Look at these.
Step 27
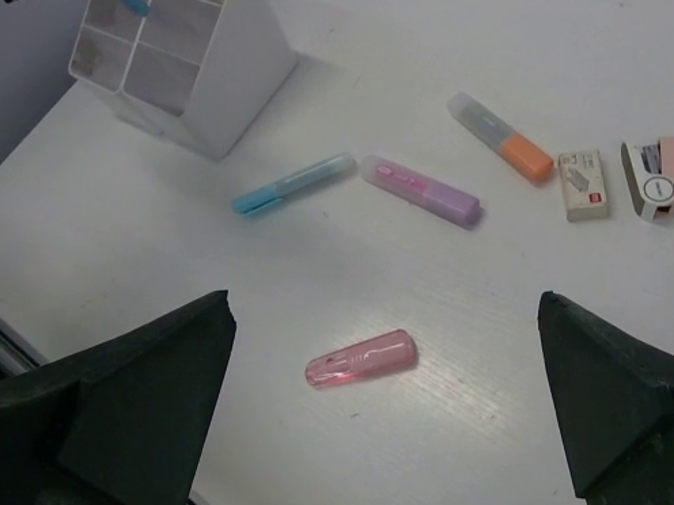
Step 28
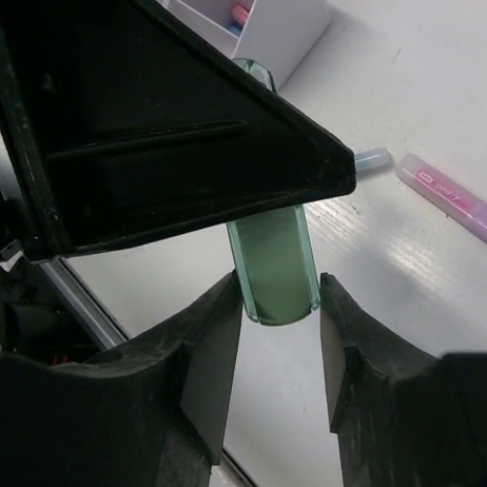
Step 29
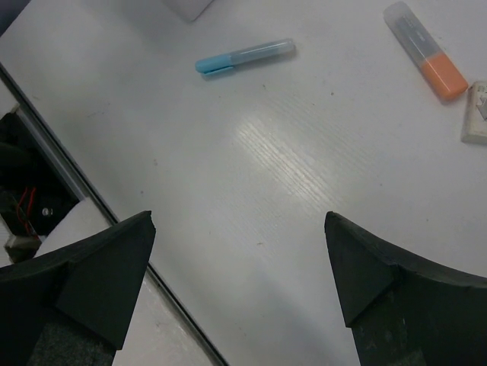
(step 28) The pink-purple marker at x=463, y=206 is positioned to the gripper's right.
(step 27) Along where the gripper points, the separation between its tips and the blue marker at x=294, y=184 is 26.7 cm.
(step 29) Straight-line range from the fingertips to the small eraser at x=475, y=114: 25.2 cm.
